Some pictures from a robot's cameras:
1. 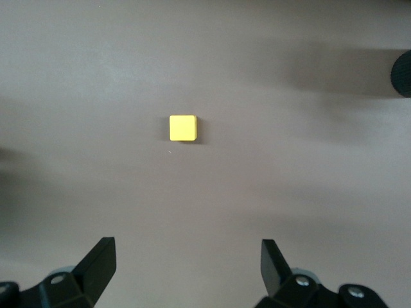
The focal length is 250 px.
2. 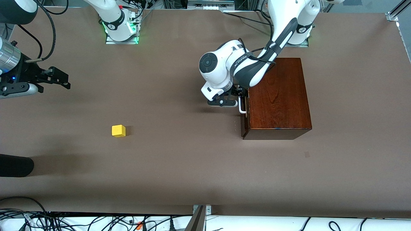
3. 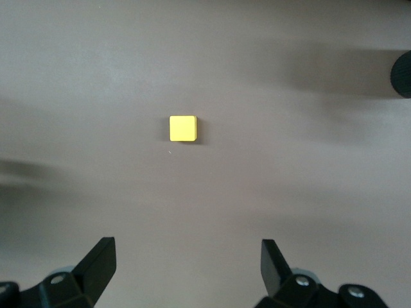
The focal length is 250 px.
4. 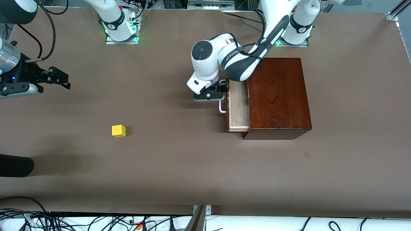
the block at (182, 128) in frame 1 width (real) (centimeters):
5
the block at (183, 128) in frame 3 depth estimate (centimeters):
49
